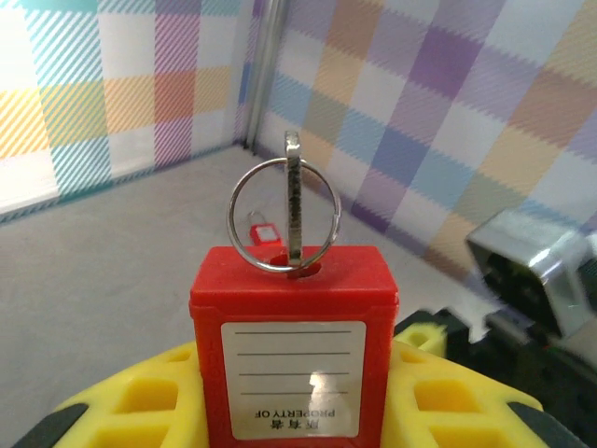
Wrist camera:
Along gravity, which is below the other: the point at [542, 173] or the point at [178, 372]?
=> The point at [542, 173] is lower.
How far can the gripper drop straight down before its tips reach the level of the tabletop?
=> The tips are 30.9 centimeters up.
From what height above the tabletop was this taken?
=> The camera is at 39.2 centimeters.
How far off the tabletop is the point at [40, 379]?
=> Its height is 0.0 centimeters.
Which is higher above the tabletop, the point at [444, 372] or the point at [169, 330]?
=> The point at [444, 372] is higher.
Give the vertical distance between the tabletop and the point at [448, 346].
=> Its height is 25.0 centimeters.
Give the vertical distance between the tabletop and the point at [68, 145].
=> It's 7.6 centimeters up.
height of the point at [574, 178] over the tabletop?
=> Its height is 21.9 centimeters.
